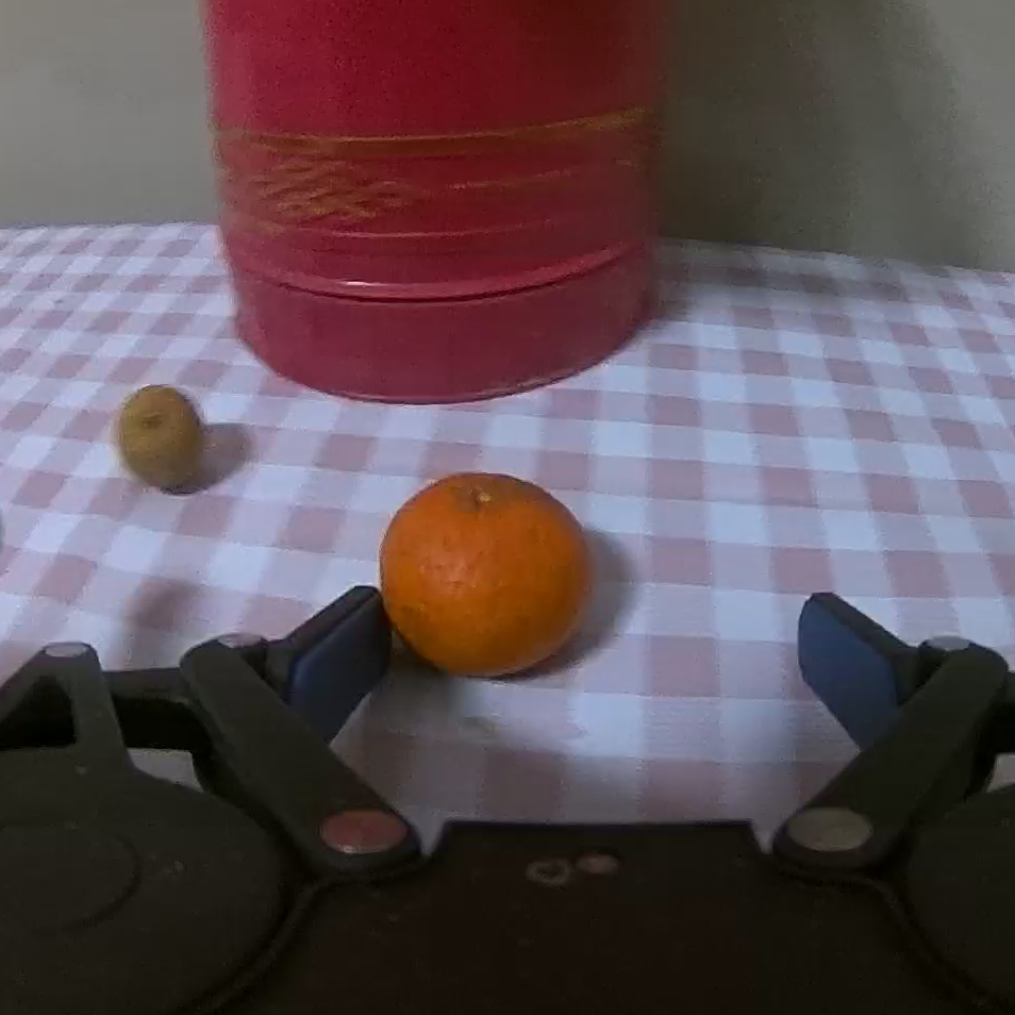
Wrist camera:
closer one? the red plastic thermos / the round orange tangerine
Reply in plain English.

Comparing the red plastic thermos and the round orange tangerine, the smaller distance from the camera belongs to the round orange tangerine.

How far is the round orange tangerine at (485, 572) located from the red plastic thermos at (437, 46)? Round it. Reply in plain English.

The distance from the round orange tangerine to the red plastic thermos is 5 inches.

